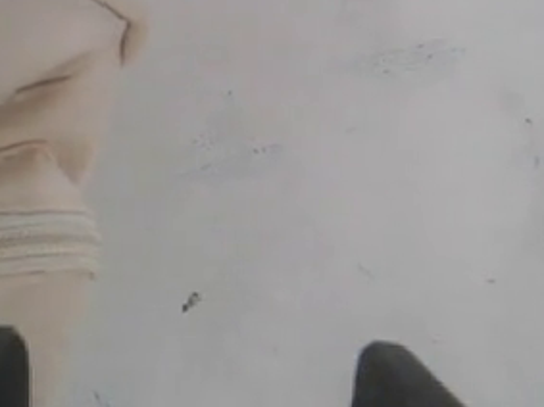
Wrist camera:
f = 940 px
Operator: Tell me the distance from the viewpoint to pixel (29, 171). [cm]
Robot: 19.2 cm
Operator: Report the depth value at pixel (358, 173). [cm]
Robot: 31.2 cm
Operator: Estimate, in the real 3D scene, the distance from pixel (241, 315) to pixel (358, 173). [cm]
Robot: 6.0 cm
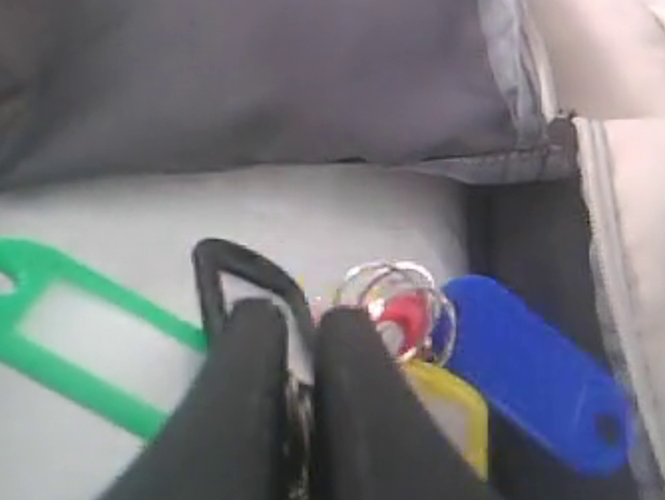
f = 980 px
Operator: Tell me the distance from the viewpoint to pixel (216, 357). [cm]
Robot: 10.2 cm
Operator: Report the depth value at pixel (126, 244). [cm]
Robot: 34.0 cm
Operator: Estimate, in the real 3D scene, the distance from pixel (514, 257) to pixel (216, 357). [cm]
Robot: 25.5 cm
